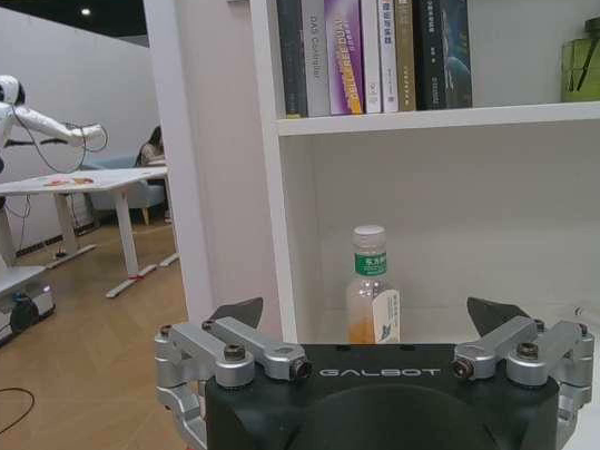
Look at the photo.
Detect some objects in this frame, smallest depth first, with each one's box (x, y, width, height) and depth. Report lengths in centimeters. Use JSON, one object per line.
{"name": "clear plastic bottle", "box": [346, 225, 54, 119], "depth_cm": 51.3}
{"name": "blue sofa", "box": [81, 155, 85, 70], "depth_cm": 448.2}

